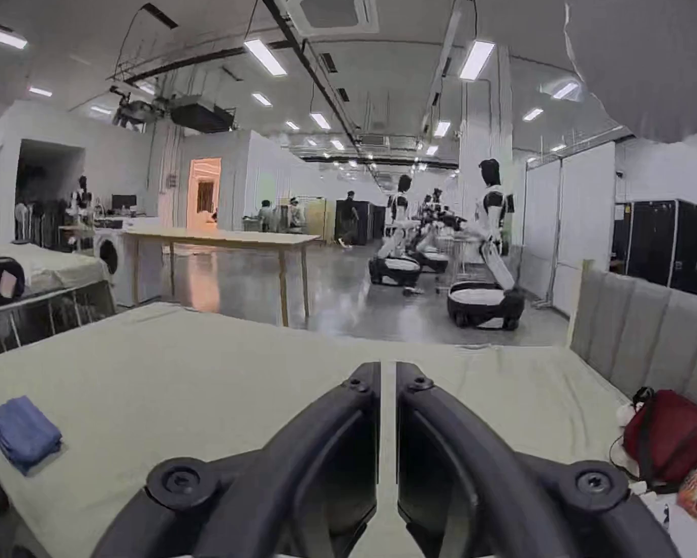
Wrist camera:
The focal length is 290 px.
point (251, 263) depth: 5.45m.
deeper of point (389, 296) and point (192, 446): Point (389, 296).
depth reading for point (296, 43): 3.43m.
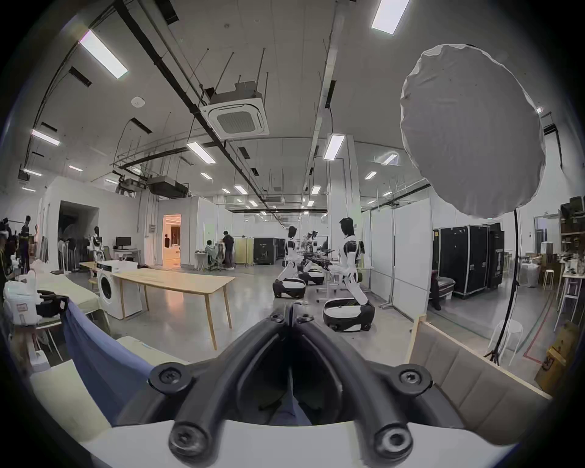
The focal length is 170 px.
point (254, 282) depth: 4.91m.
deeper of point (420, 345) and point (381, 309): Point (381, 309).
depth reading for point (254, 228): 8.17m.
